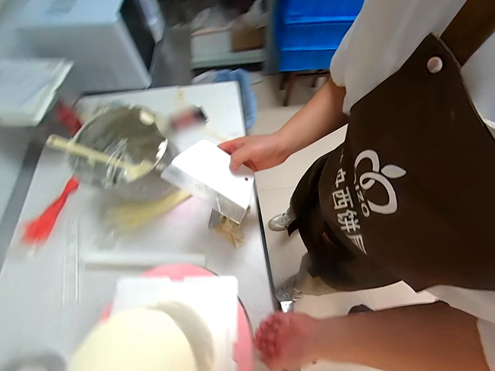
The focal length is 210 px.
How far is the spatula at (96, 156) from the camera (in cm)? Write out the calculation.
Opposite edges: (46, 144), (147, 173)
True size ≈ 26.6 cm
Size in pixels = √((147 - 46)² + (173 - 144)²) = 105 px
Distance = focal length × true size / size in pixels = 210 × 26.6 / 105 = 53.2 cm
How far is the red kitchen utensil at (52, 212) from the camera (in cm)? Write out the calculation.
Opposite edges: (78, 183), (22, 242)
True size ≈ 23.6 cm
Size in pixels = √((78 - 22)² + (242 - 183)²) = 81 px
Distance = focal length × true size / size in pixels = 210 × 23.6 / 81 = 61.2 cm
